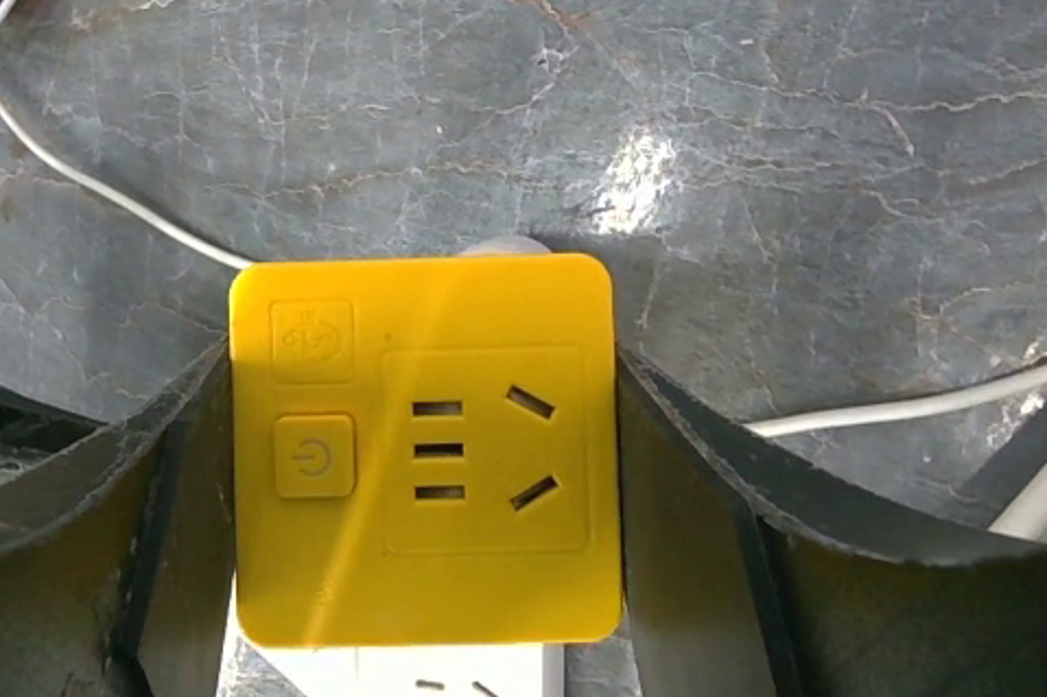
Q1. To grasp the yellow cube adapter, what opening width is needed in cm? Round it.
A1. 6

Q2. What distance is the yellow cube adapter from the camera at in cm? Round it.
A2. 13

